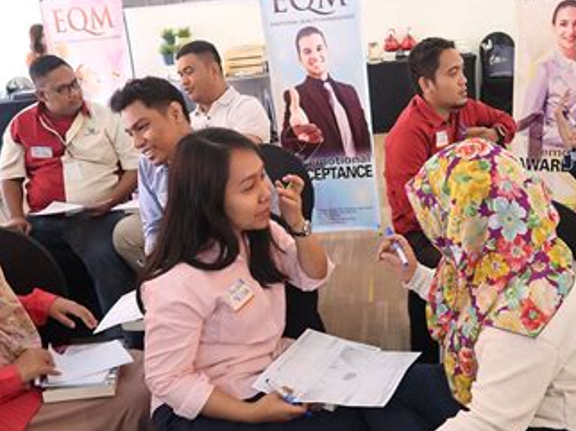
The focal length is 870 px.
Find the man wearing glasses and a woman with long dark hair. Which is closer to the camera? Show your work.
Man wearing glasses: at (70, 176), depth ≈ 332.0 cm
Woman with long dark hair: at (238, 319), depth ≈ 206.3 cm
Comparison: 206.3 < 332.0
Answer: woman with long dark hair
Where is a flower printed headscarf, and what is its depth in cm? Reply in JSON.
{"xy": [487, 251], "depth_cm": 181.8}
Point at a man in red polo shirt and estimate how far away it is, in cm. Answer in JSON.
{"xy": [428, 138], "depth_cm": 319.1}
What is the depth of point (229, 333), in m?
2.077
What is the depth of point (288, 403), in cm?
198.4
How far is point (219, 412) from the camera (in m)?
1.989
